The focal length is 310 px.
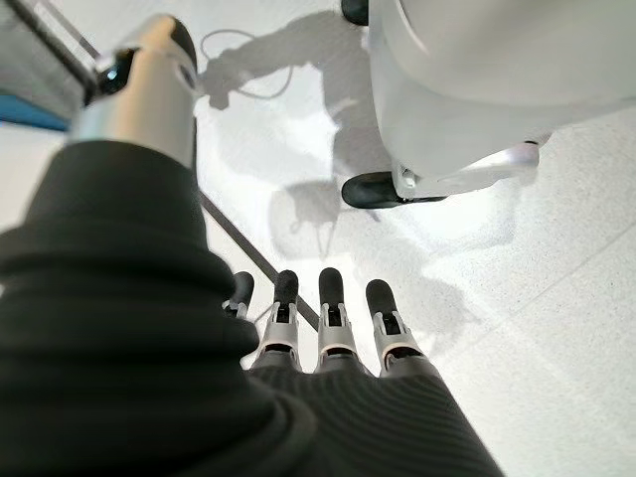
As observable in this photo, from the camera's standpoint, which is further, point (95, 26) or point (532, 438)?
point (95, 26)

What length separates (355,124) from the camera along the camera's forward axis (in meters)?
0.610

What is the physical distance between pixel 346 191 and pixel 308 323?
26.1 cm

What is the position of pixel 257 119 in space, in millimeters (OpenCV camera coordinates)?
(-81, -208, 652)

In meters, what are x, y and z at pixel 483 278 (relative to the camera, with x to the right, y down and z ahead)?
(0.330, 0.105, 0.566)

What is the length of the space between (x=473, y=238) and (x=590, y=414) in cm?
34.7

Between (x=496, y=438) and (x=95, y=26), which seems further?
(x=95, y=26)

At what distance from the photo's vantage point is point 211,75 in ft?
2.213

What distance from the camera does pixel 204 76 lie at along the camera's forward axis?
677 millimetres

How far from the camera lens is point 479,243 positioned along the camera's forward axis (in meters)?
0.564

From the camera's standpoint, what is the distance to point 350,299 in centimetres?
61.8

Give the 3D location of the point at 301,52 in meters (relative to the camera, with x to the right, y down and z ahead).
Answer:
(0.009, -0.333, 0.631)

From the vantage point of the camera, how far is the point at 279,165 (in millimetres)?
643

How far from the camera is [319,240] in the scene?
0.628 m

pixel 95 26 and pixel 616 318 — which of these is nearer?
pixel 616 318

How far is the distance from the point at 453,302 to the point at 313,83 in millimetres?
492

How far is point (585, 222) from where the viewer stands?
20.73 inches

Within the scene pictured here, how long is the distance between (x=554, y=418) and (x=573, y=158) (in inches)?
17.29

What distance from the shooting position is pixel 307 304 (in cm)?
63.2

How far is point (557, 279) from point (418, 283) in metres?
0.217

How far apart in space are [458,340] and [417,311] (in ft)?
0.271
